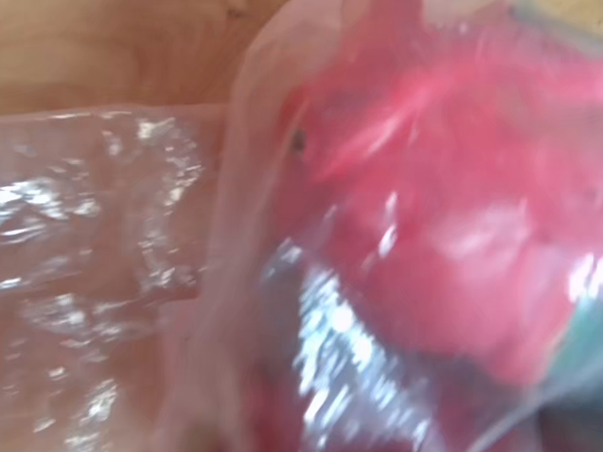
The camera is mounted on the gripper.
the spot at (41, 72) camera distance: 147 mm
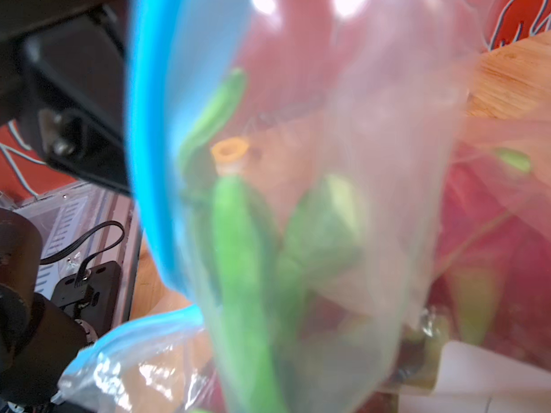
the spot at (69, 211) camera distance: 437 mm
